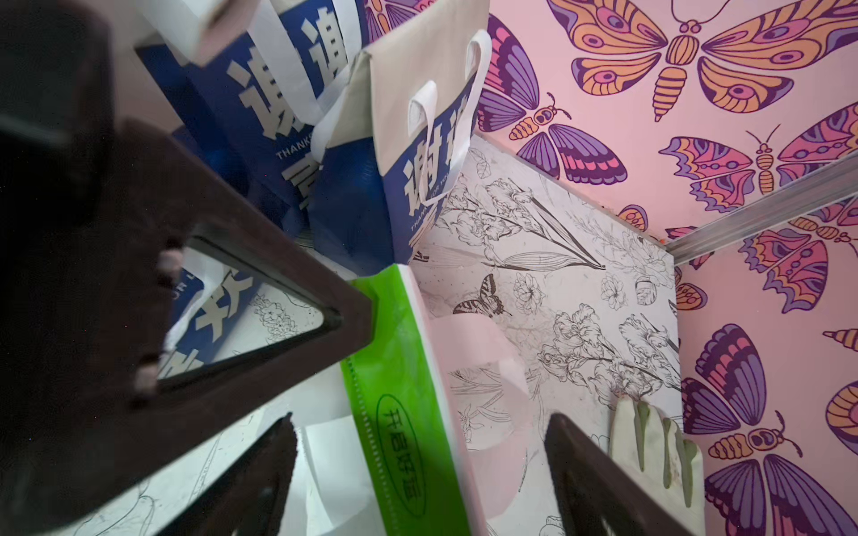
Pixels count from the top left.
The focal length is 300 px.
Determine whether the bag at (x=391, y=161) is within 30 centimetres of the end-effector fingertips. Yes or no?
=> Yes
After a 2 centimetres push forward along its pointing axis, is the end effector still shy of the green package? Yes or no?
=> No
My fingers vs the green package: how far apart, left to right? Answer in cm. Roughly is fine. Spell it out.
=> One centimetre left
